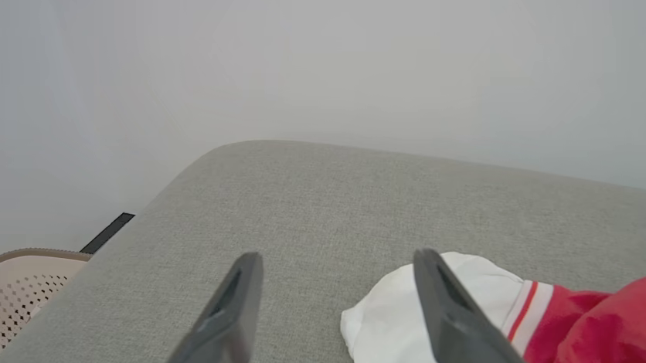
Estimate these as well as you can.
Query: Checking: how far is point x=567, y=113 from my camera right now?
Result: 52.8 centimetres
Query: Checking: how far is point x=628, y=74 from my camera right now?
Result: 48.3 centimetres
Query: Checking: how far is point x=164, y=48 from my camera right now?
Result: 61.5 centimetres
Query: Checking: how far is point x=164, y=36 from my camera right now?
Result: 60.5 centimetres
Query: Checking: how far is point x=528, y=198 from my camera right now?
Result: 36.2 centimetres
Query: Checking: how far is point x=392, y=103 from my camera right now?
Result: 57.9 centimetres
